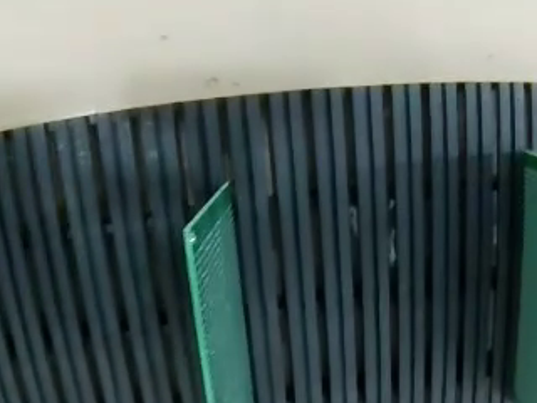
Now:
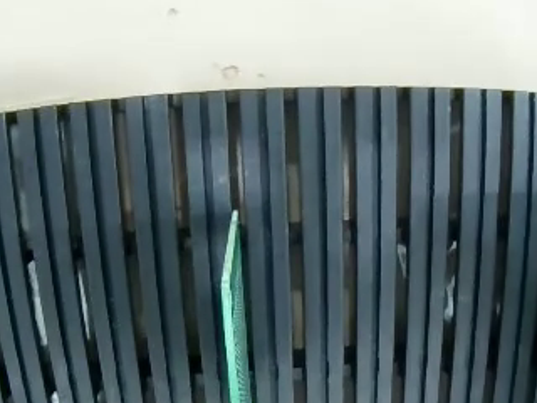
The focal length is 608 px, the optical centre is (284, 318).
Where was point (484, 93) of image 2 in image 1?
[406, 86]
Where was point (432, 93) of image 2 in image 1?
[368, 89]
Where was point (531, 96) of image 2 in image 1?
[442, 85]
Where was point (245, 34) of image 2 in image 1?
[221, 52]
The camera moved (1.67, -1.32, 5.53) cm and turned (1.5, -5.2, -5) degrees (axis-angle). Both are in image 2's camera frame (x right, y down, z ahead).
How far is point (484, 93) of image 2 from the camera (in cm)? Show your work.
Same point in image 1: (406, 86)
Lens distortion: too large to triangulate
Depth by eye ≈ 16.3 cm
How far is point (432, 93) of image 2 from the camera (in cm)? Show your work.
Same point in image 1: (368, 89)
Lens distortion: too large to triangulate
Depth by eye ≈ 16.2 cm
